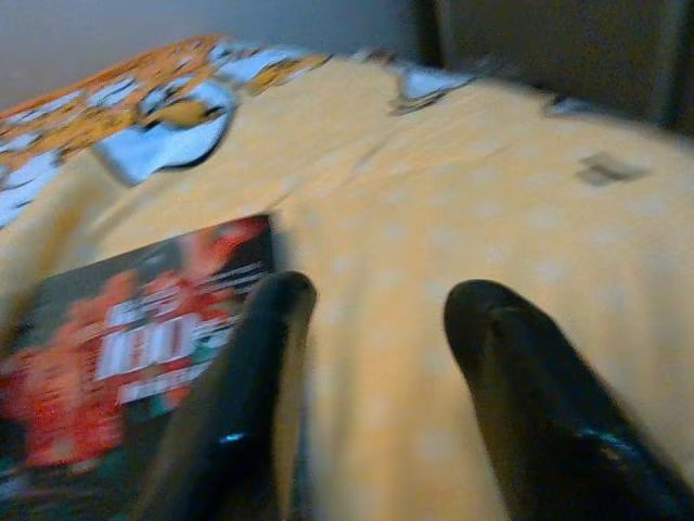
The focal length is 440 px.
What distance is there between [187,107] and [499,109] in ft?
1.045

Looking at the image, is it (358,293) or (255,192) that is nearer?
(358,293)

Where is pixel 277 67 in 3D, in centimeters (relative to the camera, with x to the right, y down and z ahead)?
(-8.6, -22.7, 52.9)

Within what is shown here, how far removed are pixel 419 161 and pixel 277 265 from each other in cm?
10.5

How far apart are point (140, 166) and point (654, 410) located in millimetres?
364

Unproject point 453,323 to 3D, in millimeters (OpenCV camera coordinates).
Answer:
(24, 16, 100)

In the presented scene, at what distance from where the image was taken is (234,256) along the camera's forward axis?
0.721 ft

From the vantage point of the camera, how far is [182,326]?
197 millimetres

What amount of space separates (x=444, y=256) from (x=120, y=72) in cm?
106.5

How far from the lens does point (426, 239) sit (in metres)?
0.205

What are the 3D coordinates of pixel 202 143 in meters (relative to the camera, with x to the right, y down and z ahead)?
(-0.123, -0.094, 0.367)

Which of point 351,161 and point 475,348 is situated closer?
point 475,348

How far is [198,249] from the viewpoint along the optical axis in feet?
0.758

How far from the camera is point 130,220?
0.292m

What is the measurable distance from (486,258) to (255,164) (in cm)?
18.6

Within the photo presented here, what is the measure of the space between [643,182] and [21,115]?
111.0 centimetres

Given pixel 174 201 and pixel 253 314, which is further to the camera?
pixel 174 201

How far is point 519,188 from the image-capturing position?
0.216m

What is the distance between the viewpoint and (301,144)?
0.315 metres

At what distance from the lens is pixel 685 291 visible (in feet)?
0.564

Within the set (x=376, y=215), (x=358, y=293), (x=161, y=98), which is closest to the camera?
(x=358, y=293)

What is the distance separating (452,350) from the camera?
10.1 cm

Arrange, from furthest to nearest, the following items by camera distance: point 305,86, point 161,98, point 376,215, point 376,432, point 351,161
point 161,98 → point 305,86 → point 351,161 → point 376,215 → point 376,432
